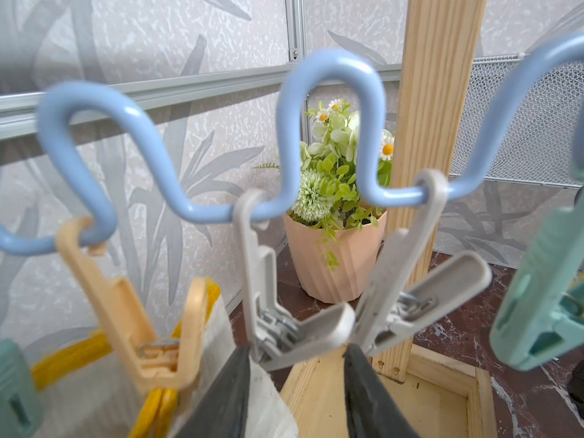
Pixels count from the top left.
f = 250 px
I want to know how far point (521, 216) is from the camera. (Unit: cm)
53.7 cm.
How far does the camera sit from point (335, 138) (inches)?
12.3 in.
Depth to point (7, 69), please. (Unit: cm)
22.4 cm.
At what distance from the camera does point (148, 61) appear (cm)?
32.6 cm.
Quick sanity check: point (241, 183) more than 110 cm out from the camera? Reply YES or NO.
NO.
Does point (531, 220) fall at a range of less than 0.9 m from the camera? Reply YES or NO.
YES.
